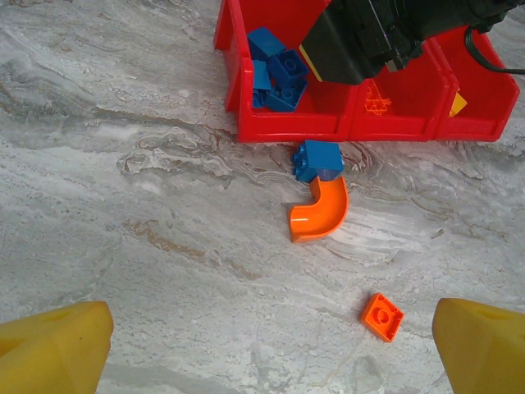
(1) If each object's y is its pixel distance from the top edge of the image, which is nearer zero, the small flat orange lego @ (381, 316) or the curved orange lego @ (317, 211)?
Solution: The curved orange lego.
(2) Bucketing x into two bins where bin 0 is the right half, which does the small flat orange lego @ (381, 316) fall in, column 0 or column 1?
Solution: Column 0.
